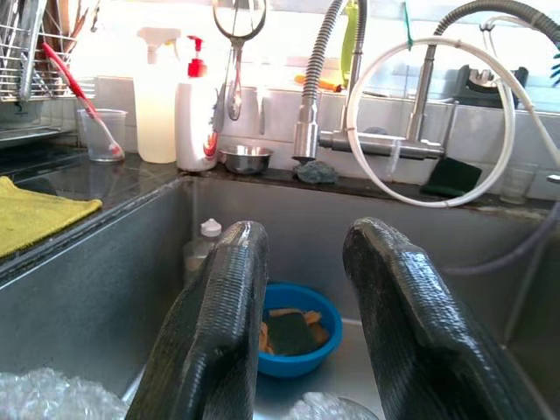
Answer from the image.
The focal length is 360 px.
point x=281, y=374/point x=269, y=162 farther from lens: point x=269, y=162
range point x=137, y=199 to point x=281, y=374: 0.285 meters
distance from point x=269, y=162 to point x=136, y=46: 0.278 meters
